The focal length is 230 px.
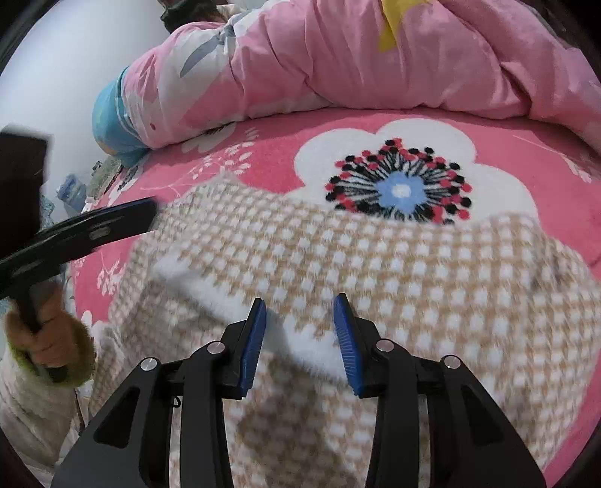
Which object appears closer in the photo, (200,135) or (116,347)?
(116,347)

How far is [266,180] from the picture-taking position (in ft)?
0.836

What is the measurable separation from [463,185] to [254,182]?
0.727ft

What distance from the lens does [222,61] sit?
225 millimetres

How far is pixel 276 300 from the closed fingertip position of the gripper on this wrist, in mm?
16

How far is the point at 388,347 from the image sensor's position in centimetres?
7.3

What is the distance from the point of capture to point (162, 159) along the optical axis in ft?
1.617

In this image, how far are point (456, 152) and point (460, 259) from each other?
13.5 centimetres

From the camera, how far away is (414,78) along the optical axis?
181mm

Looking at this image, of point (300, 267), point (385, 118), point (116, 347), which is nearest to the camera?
point (300, 267)

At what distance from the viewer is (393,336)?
0.103m

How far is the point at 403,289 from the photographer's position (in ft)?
0.369

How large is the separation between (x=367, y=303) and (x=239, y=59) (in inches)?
12.45

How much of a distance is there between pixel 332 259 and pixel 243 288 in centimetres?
5.9

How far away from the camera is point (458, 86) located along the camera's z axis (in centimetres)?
15.9

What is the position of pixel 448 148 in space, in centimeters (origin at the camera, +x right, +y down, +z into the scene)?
(14.8, -9.9, 17.7)

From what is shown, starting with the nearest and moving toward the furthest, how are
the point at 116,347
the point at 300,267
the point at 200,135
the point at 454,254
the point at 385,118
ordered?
the point at 454,254
the point at 300,267
the point at 116,347
the point at 385,118
the point at 200,135

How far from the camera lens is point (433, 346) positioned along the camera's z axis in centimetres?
9.1

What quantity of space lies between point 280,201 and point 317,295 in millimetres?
85

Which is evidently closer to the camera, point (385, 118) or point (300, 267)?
point (300, 267)

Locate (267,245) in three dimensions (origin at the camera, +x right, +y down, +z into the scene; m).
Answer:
(-0.021, -0.002, 0.157)

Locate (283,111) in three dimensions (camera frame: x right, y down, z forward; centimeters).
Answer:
(-2.2, -21.2, 31.2)

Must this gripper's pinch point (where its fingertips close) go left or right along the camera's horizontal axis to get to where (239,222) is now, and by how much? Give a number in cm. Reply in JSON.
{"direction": "left", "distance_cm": 4.7}

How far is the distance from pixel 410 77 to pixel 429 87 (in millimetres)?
25

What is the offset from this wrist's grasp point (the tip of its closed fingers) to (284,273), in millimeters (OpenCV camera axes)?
(-10, -21, 13)

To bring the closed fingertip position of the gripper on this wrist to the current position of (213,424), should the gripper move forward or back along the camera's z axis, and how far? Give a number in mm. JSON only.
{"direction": "back", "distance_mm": 84}
